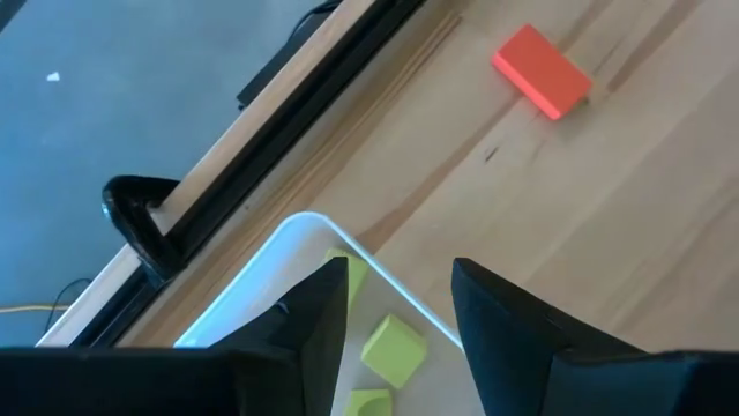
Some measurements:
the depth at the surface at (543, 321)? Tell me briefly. The depth is 6.9 centimeters.
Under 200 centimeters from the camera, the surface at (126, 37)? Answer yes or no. yes
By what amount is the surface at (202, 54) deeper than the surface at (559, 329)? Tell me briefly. The surface at (202, 54) is farther by 111.2 centimeters.
